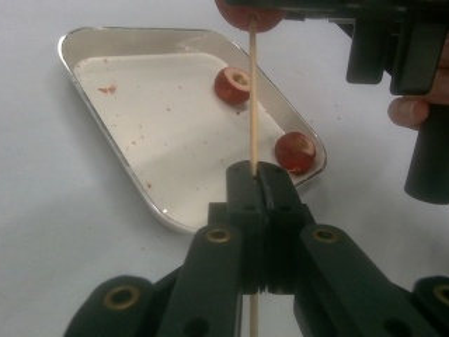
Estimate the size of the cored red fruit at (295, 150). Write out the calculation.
True span ≈ 2.9 cm
Edge pixels: (295, 132), (295, 173)
Span in the image = 173 - 132 = 41 px
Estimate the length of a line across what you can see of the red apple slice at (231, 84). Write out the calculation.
True span ≈ 2.8 cm
Edge pixels: (231, 68), (231, 104)
Span in the image = 104 - 68 = 36 px
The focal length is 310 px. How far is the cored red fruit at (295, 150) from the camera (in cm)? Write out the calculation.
Depth = focal length × true span / span in the image = 310 × 2.9 / 41 = 21.9 cm
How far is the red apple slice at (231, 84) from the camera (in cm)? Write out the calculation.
Depth = focal length × true span / span in the image = 310 × 2.8 / 36 = 24.1 cm
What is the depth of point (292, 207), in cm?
8.3
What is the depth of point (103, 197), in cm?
14.9
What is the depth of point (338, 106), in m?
0.329
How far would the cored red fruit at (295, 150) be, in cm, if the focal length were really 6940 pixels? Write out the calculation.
Depth = focal length × true span / span in the image = 6940 × 2.9 / 41 = 490.9 cm
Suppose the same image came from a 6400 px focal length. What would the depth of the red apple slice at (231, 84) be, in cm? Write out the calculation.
Depth = focal length × true span / span in the image = 6400 × 2.8 / 36 = 497.8 cm
